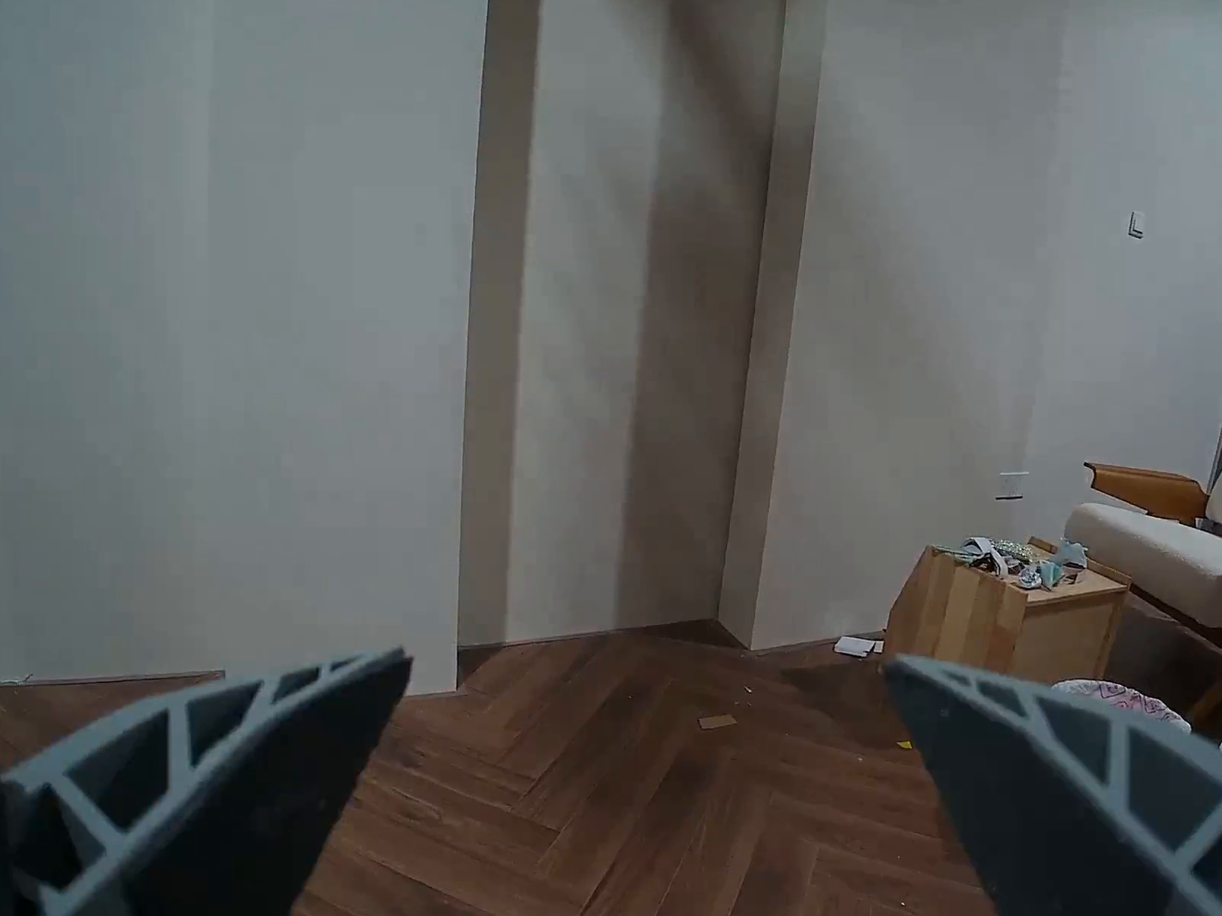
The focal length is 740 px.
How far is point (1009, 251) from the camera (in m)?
2.097
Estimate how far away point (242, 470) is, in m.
1.391
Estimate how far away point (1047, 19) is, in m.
1.972
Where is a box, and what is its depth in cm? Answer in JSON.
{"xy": [958, 613], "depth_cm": 166.1}
